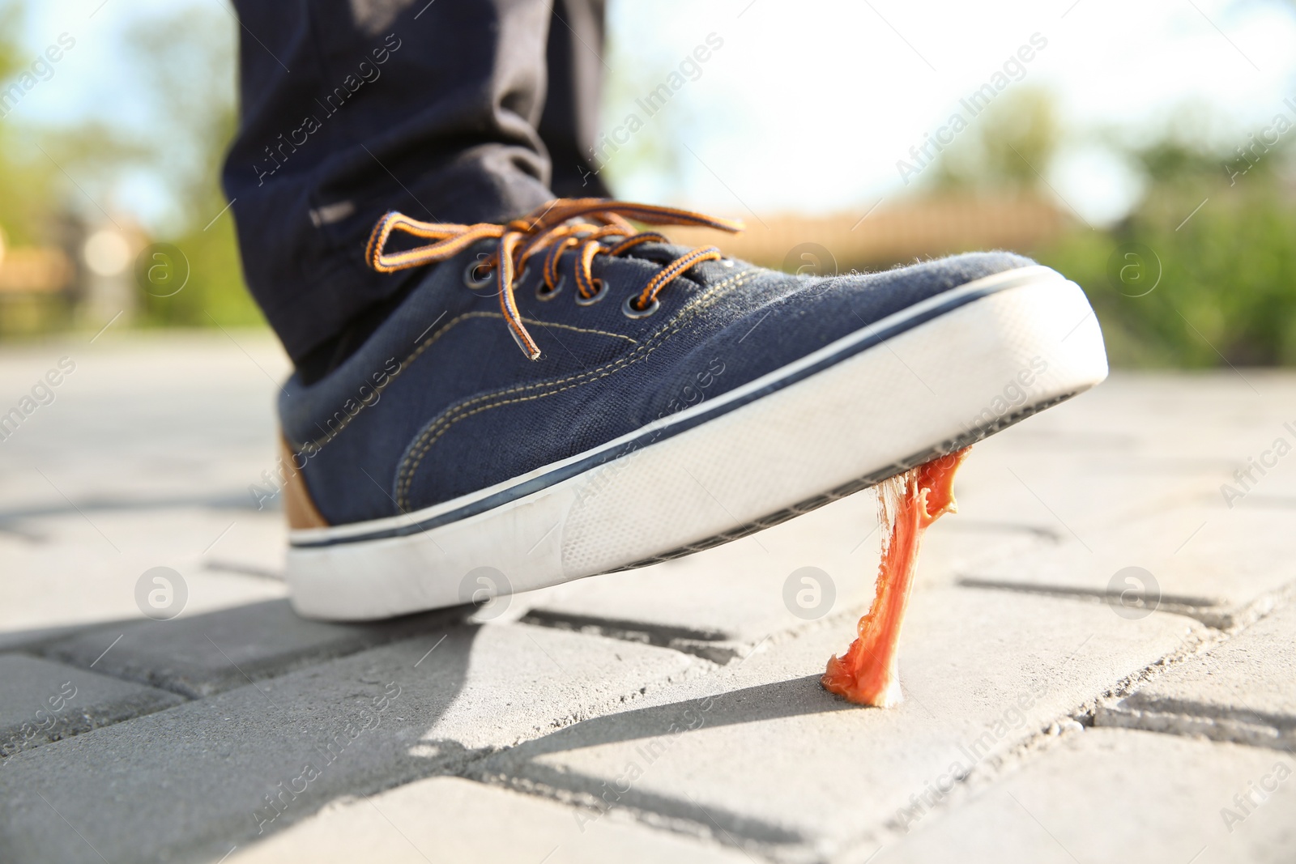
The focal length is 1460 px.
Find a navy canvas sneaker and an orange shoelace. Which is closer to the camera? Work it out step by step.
Navy canvas sneaker: pixel (635, 401), depth ≈ 47.7 cm
Orange shoelace: pixel (551, 242), depth ≈ 53.6 cm
Compare the depths: 47.7 < 53.6
Closer: navy canvas sneaker
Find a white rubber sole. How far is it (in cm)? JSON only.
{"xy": [727, 455], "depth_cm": 45.3}
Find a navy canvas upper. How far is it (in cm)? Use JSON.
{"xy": [585, 368], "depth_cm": 49.6}
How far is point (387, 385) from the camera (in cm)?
54.8
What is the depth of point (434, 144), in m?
0.559
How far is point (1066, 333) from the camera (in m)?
0.434
